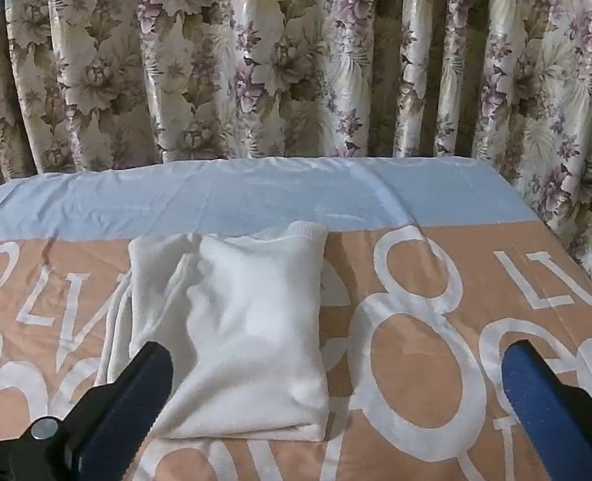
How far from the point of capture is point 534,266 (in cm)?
45.2

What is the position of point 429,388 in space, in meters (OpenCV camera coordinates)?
(0.115, 0.131, 0.323)

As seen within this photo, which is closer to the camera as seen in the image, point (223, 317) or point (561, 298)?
point (223, 317)

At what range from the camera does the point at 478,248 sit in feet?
1.600

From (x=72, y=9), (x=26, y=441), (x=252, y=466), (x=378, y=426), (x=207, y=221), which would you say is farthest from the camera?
(x=72, y=9)

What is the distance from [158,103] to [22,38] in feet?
1.370

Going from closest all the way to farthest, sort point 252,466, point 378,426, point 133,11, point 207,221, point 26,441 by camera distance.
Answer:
point 26,441
point 252,466
point 378,426
point 207,221
point 133,11

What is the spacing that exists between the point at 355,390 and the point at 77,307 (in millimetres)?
325

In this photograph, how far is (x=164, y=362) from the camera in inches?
4.23

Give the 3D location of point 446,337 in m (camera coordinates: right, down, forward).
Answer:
(0.147, 0.097, 0.371)

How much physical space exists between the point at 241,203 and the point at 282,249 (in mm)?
203

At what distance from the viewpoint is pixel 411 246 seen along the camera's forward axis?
0.499m

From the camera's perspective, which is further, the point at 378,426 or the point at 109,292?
the point at 109,292

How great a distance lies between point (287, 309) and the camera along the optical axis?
1.122 ft

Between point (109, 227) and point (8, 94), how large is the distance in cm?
61.1

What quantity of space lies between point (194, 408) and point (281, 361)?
0.082 metres

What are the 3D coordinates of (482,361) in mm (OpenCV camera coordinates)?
(173, 116, 339)

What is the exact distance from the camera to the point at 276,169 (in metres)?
0.695

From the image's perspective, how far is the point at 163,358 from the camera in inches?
4.24

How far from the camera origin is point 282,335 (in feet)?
1.064

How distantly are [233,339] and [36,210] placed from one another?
518 millimetres

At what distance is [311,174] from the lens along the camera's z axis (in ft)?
2.216

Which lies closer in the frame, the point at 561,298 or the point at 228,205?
the point at 561,298
